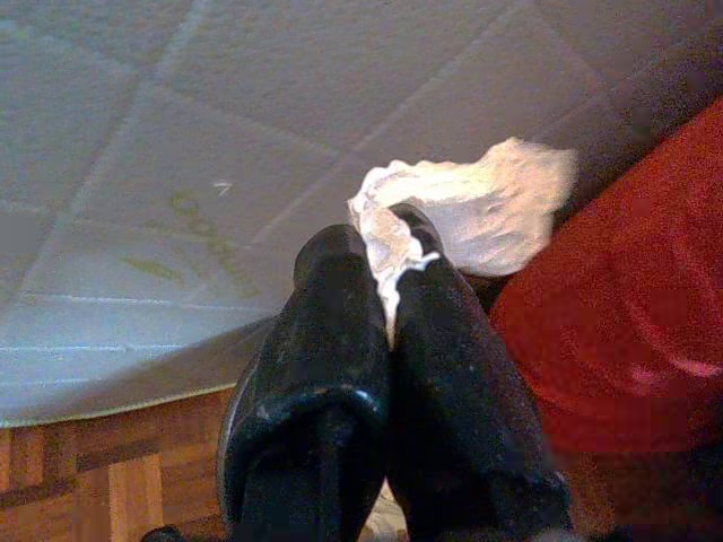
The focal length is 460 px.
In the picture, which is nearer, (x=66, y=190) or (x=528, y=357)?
(x=66, y=190)

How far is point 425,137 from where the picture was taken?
0.24 meters

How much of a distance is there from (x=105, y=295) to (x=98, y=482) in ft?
1.68

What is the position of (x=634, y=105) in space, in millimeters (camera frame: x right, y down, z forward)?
(164, -95, 268)

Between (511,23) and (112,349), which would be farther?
(112,349)

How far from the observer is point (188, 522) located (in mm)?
657

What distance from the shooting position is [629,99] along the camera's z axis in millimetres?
263

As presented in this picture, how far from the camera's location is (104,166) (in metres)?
0.21

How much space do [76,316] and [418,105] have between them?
31.0 cm

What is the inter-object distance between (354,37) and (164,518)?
72.9cm

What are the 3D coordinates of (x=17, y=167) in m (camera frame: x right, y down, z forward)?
(-0.148, -0.042, 0.194)

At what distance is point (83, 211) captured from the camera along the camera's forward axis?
23.3cm

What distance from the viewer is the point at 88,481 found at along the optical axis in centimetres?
68.2

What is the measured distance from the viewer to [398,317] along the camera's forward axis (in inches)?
2.53

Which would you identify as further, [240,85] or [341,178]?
[341,178]

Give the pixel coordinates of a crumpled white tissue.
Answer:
[475, 216]

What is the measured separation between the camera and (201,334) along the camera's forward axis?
470mm

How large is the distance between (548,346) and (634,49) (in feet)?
0.73
